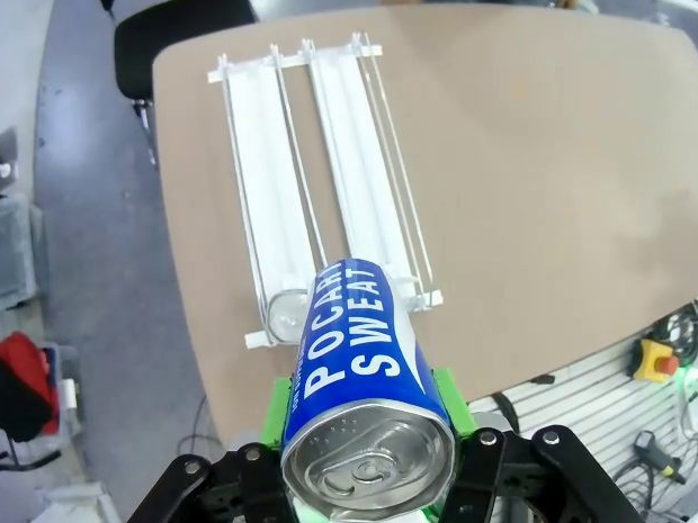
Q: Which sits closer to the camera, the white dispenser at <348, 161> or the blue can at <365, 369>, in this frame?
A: blue can
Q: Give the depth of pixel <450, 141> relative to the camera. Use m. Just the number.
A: 0.539
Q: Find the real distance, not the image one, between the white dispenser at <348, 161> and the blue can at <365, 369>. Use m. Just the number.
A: 0.431
